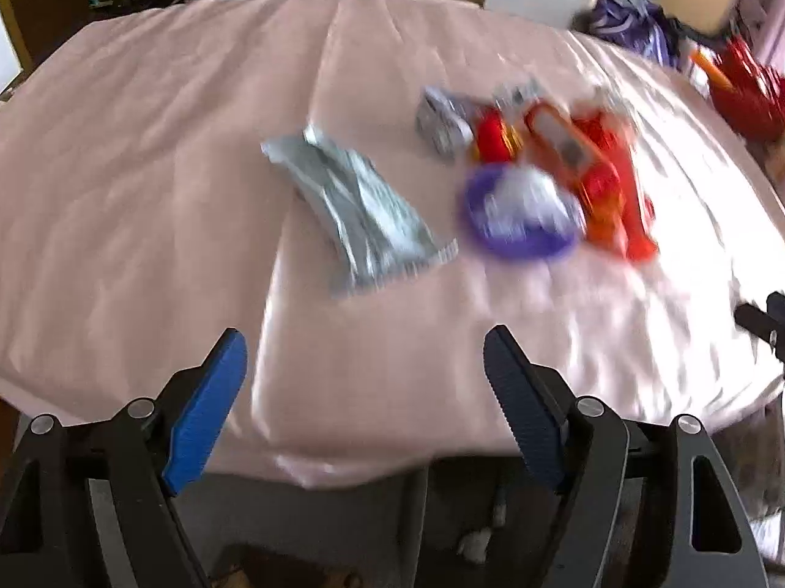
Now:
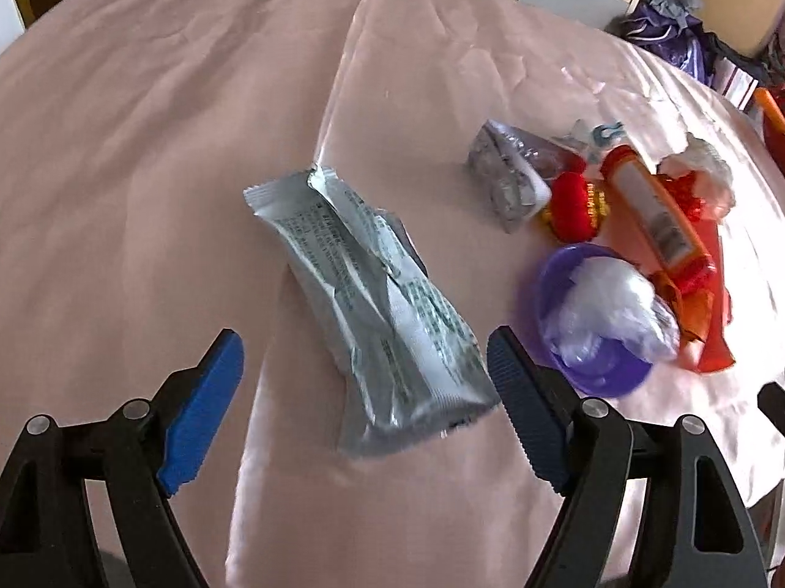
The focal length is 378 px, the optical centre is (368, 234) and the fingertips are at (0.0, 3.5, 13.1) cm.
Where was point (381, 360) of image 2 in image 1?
[359, 232]
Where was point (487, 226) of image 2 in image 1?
[432, 162]
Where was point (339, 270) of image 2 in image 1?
[328, 183]
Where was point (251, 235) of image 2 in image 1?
[267, 174]
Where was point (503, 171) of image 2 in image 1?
[438, 122]
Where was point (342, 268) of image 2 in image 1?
[330, 182]
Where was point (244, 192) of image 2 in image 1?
[261, 146]
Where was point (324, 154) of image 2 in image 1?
[313, 122]
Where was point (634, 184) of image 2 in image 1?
[547, 124]
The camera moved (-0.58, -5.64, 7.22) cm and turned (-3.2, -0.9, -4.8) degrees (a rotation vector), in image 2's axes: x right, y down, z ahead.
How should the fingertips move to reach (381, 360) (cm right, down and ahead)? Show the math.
Same point in image 1: (359, 232)
Lens distortion: small
With the camera's turn undone = (359, 232) rotated by (3.2, 0.9, 4.8) degrees = (366, 210)
Parallax in y = 210 - 360 = -150 px
Pixels from centre = 210 - 234 = -24 px
Depth = (focal length · move down - pixels from centre · move ahead) / parallax = (378 · (-5.64) - (-24) · 7.22) / (-150) = (-2131.92 - (-173.28)) / (-150) = -1958.64 / (-150) = 13.1 cm
Right of the camera ≈ 0.5 cm
Down from the camera ≈ 4.6 cm
From the fingertips = (right, down, depth) - fingertips = (0.5, 4.6, 13.1) - (0.0, 3.5, 13.1) = (0.5, 1.1, 0.0) cm
Between the fingers? maybe
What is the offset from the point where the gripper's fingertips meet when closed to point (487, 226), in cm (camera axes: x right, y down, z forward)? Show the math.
Same point in image 1: (432, 162)
Lens distortion: small
With the camera's turn undone = (432, 162) rotated by (3.2, 0.9, 4.8) degrees = (446, 146)
Parallax in y = 146 - 226 = -80 px
Pixels from centre = 146 - 234 = -88 px
Depth = (focal length · move down - pixels from centre · move ahead) / parallax = (378 · (-5.64) - (-88) · 7.22) / (-80) = (-2131.92 - (-635.36)) / (-80) = -1496.56 / (-80) = 18.7 cm
Right of the camera ≈ 6.2 cm
Down from the camera ≈ -0.4 cm
From the fingertips = (right, down, depth) - fingertips = (6.2, -0.4, 18.7) - (0.0, 3.5, 13.1) = (6.2, -3.9, 5.6) cm
Between the fingers? no
